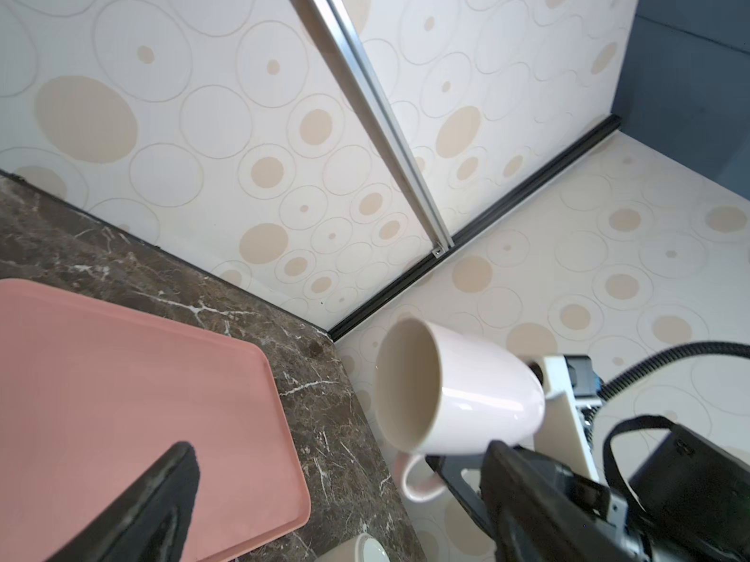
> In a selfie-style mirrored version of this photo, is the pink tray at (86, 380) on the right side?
Yes.
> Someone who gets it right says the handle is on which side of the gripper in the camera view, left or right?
Right.
